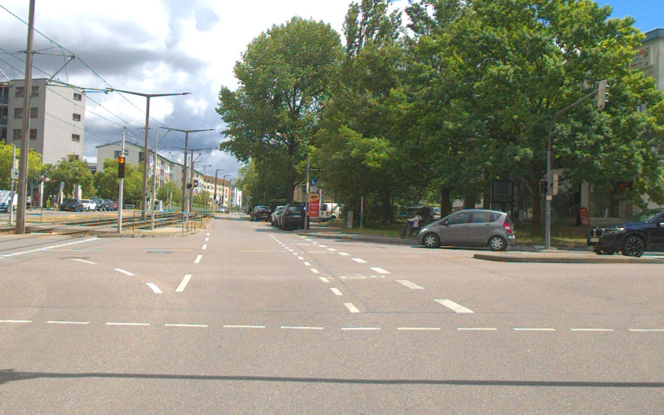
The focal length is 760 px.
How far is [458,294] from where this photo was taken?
1269cm

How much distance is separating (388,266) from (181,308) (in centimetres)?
864

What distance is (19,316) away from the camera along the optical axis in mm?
9358

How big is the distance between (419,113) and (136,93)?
26096 mm

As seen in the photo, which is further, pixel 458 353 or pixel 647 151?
pixel 647 151

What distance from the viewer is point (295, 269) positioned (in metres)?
17.1

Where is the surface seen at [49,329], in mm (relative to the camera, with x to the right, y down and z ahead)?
(-3177, 1309, 8472)

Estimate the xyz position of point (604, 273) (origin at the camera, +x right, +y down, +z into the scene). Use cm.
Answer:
(590, 137, 1679)

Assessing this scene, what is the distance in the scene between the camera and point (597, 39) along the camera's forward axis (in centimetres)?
3559

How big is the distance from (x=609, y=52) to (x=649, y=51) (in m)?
9.17

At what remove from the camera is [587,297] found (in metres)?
12.4

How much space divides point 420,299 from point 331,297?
1378 millimetres

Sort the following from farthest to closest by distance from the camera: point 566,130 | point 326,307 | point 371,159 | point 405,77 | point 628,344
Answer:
point 405,77 > point 371,159 > point 566,130 > point 326,307 > point 628,344

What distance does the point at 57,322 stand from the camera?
8.94 meters

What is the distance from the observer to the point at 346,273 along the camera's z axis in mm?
16262

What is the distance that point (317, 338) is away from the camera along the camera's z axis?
8.39m

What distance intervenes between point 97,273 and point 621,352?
10.4 metres

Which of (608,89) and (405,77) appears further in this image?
(405,77)

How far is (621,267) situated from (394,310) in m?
10.3

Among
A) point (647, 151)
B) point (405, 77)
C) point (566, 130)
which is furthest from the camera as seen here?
point (405, 77)

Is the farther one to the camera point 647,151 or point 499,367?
point 647,151

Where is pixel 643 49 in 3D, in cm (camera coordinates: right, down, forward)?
(1686, -816, 4180)

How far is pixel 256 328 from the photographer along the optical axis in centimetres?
891
